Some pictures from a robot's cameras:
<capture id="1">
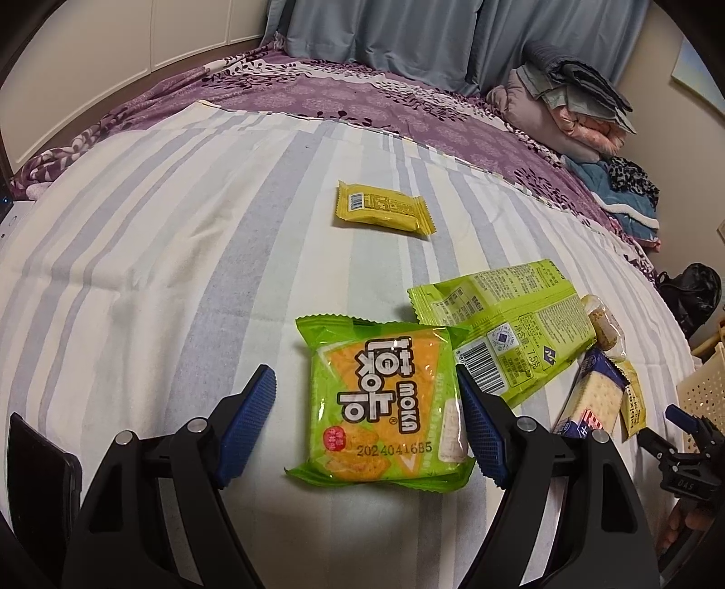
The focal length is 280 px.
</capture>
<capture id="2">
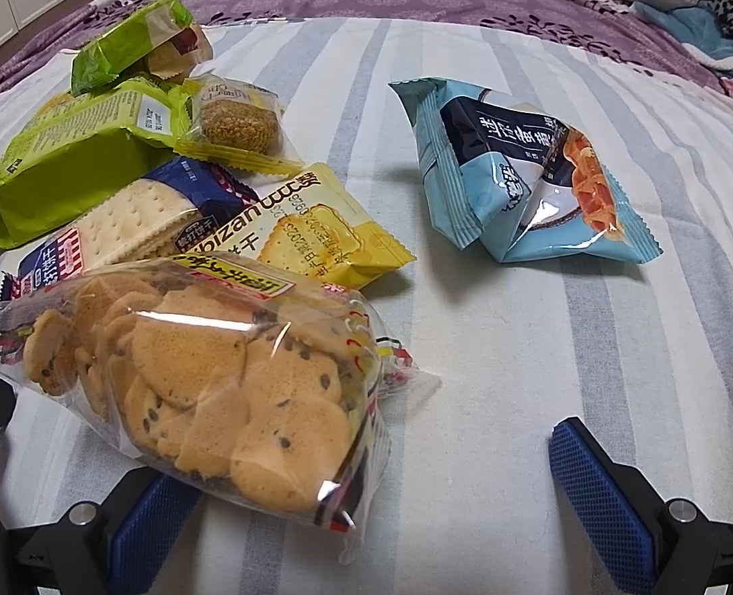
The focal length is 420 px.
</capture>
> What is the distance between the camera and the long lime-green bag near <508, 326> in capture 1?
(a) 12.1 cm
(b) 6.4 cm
a
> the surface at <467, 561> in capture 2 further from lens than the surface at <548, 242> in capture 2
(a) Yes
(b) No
b
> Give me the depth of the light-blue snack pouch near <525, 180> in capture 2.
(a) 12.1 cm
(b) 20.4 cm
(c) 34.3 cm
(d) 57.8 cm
a
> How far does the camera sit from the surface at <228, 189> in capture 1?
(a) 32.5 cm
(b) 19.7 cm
b
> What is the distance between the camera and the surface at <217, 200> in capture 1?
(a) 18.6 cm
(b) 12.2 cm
a
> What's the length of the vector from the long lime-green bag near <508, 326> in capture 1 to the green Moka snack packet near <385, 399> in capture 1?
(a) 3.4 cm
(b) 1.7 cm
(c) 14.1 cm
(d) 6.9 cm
d
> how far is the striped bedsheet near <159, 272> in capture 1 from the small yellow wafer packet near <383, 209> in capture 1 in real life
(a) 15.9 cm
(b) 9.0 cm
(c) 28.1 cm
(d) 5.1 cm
a
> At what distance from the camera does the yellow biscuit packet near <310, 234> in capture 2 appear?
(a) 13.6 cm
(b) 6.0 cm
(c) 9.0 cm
a
